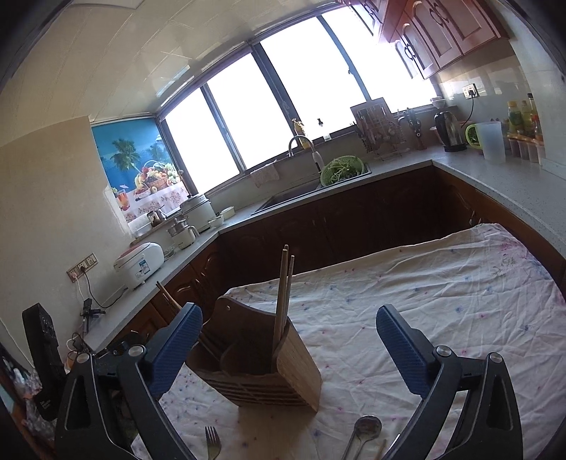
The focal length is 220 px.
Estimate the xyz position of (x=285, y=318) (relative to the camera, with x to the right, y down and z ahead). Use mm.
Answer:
(-2, 84, 234)

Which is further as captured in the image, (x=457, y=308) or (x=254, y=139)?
(x=254, y=139)

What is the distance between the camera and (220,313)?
0.263 m

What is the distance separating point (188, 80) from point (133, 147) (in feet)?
2.874

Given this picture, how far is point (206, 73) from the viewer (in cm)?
155.3

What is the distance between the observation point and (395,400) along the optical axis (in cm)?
19.9

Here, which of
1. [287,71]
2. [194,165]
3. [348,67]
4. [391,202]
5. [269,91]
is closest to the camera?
[391,202]

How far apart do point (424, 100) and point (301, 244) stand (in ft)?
5.057

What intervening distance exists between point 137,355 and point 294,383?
7.66 inches

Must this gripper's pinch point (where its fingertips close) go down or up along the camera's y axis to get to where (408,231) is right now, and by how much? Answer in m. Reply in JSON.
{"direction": "up", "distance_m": 0.099}

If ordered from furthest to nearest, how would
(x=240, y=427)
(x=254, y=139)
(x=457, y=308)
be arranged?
(x=254, y=139)
(x=457, y=308)
(x=240, y=427)

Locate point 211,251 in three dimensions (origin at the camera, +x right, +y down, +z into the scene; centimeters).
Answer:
(-50.4, 5.4, 138.9)

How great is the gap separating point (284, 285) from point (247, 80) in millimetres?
2083

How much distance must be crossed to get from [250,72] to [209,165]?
1.056 meters

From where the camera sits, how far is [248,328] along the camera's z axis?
0.256 m

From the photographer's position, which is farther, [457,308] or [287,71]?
[287,71]

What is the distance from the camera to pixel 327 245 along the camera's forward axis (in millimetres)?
1303

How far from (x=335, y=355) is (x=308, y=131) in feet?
5.554

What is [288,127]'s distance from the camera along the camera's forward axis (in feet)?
5.607

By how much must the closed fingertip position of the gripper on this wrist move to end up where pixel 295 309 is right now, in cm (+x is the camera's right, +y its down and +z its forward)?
(1.6, 11.0, 33.6)

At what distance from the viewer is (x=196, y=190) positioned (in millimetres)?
2237

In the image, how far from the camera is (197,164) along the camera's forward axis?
2114mm

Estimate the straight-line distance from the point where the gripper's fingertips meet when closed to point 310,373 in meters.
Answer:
0.180

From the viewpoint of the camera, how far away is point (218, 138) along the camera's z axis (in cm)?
192.0

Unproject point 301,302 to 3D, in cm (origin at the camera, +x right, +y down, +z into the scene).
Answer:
(3.1, 13.3, 47.5)

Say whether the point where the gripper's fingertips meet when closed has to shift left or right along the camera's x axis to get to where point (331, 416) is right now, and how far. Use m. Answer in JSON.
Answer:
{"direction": "right", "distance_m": 0.057}

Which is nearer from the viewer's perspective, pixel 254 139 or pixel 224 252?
pixel 224 252
